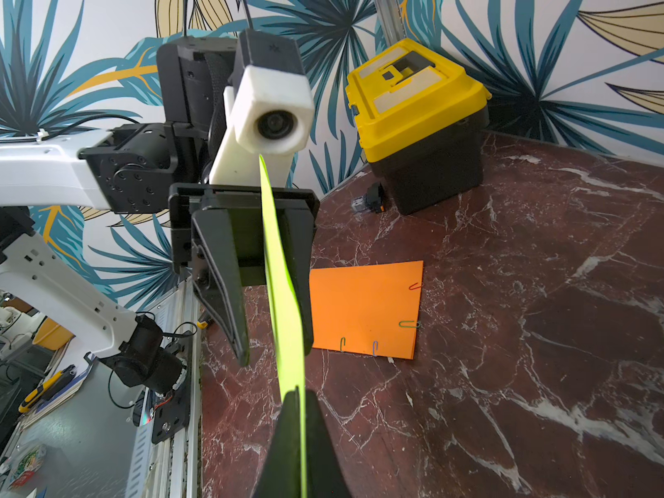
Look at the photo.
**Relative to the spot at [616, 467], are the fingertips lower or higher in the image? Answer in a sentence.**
In the image, the fingertips appear higher than the spot at [616, 467].

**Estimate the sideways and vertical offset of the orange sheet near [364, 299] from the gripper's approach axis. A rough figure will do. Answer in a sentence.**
Move the gripper 10 cm to the right and 18 cm down.

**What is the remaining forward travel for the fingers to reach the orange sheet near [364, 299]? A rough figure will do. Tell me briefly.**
30 cm ahead.

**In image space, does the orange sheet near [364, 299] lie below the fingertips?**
No.

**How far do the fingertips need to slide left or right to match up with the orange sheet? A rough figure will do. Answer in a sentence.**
It's 10 cm to the right.

